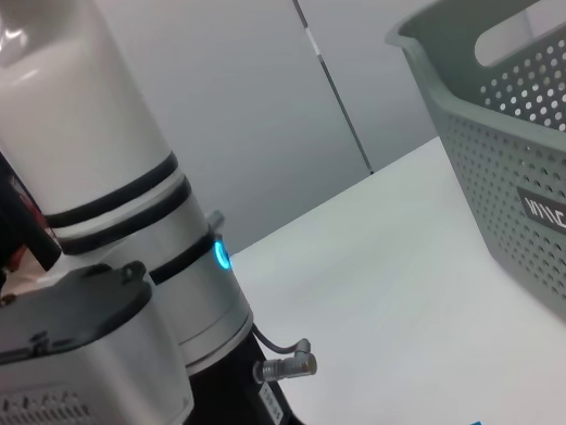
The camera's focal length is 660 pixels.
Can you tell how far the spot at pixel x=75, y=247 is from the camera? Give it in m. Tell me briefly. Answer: Around 0.270 metres.
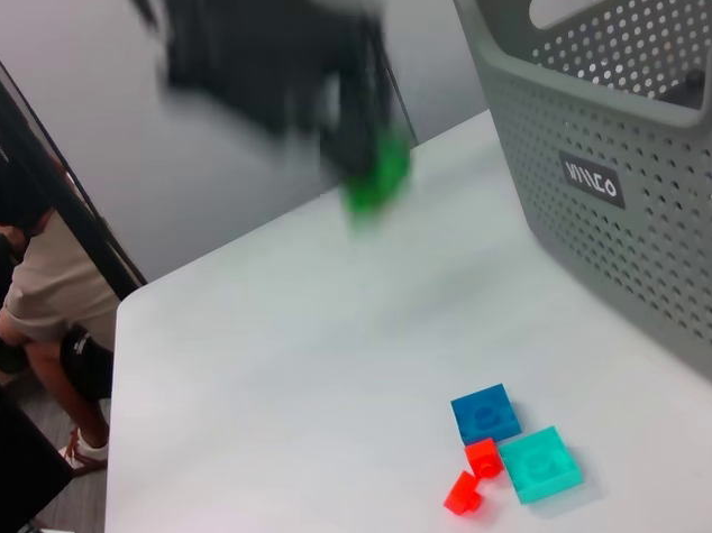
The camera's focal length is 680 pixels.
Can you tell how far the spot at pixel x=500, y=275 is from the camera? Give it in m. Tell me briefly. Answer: Around 0.493 metres.
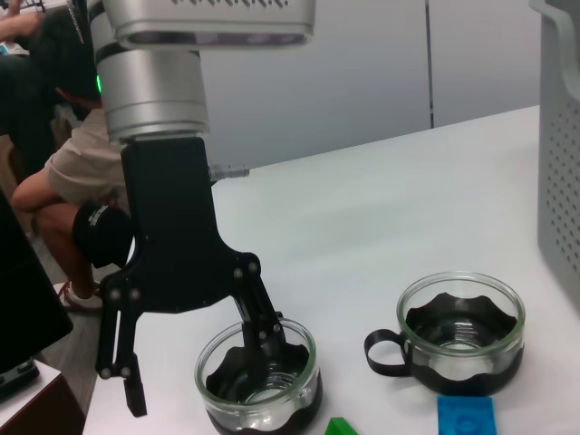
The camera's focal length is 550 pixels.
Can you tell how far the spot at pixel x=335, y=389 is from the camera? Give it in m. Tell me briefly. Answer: Around 0.367 metres.
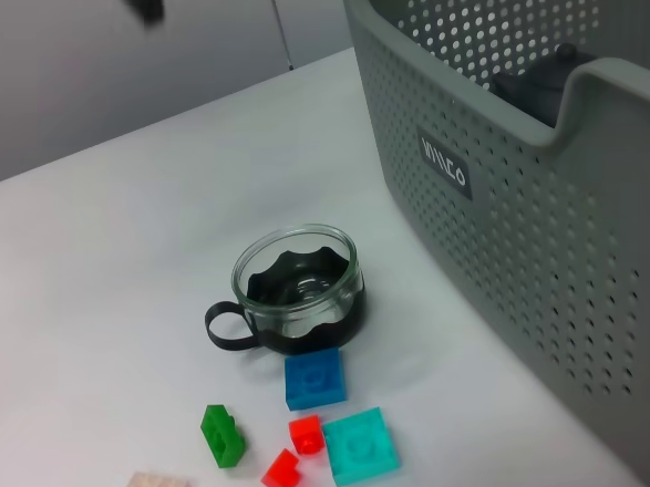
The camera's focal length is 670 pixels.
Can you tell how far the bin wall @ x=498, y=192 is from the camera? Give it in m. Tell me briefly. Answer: Around 0.288 metres.
